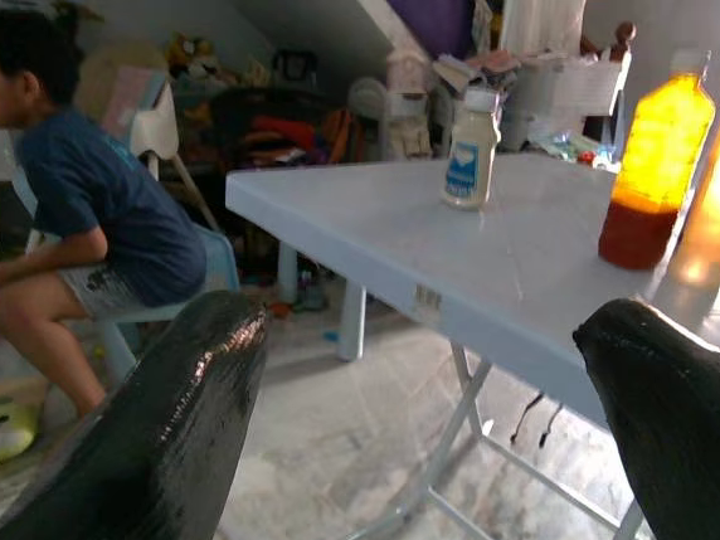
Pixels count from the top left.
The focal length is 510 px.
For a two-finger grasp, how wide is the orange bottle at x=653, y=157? approximately 0.064 meters
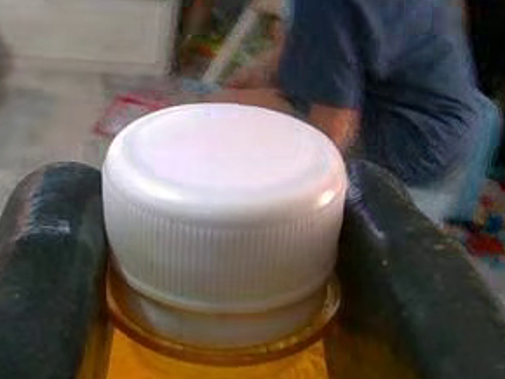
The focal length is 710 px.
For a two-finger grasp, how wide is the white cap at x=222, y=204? approximately 0.026 meters
